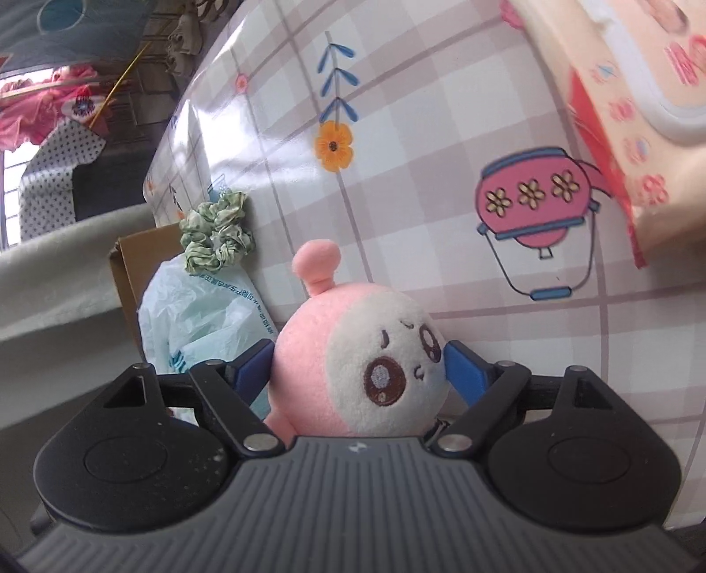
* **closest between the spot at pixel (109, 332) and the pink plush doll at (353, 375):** the pink plush doll at (353, 375)
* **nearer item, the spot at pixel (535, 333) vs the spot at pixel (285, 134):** the spot at pixel (535, 333)
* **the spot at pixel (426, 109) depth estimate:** 14.7 cm
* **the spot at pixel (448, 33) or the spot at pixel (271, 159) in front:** the spot at pixel (448, 33)
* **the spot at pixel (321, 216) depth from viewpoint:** 21.4 cm
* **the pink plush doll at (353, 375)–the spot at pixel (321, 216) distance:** 13.0 cm
